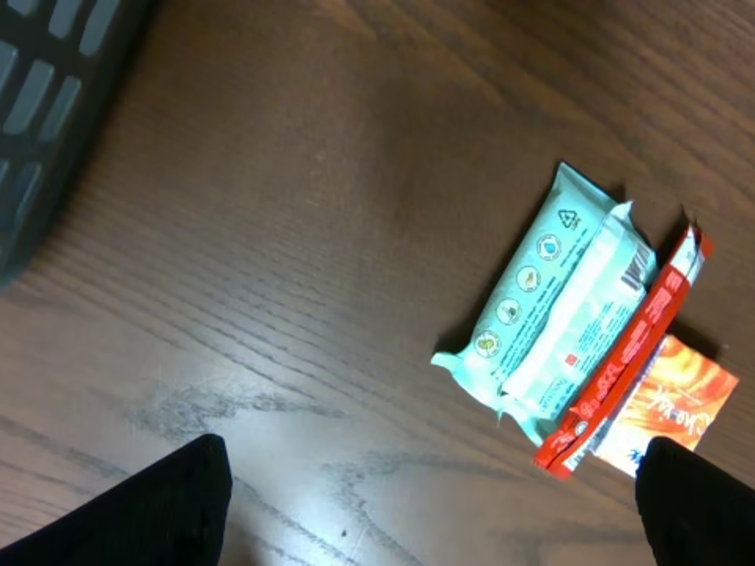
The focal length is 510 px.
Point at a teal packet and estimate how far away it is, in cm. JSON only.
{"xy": [568, 296], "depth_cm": 25.3}
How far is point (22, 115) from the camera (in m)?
0.17
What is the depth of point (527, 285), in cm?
25.3
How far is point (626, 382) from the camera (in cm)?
25.7
